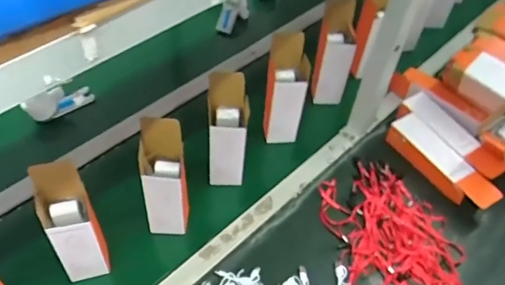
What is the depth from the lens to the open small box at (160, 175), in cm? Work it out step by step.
Edge pixels: (157, 117), (169, 234)
Actual size across the line of sight ≈ 19.8 cm
Size in pixels = √((169 - 157)² + (234 - 117)²) = 118 px
Focal length ≈ 460 px
Distance from the camera = focal length × actual size / size in pixels = 460 × 19.8 / 118 = 77.2 cm
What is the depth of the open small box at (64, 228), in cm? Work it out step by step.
Edge pixels: (45, 163), (92, 277)
Actual size across the line of sight ≈ 18.8 cm
Size in pixels = √((92 - 45)² + (277 - 163)²) = 123 px
Distance from the camera = focal length × actual size / size in pixels = 460 × 18.8 / 123 = 70.3 cm
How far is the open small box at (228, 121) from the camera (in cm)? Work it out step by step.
Edge pixels: (228, 71), (228, 185)
Actual size across the line of sight ≈ 21.0 cm
Size in pixels = 185 - 71 = 114 px
Distance from the camera = focal length × actual size / size in pixels = 460 × 21.0 / 114 = 84.7 cm
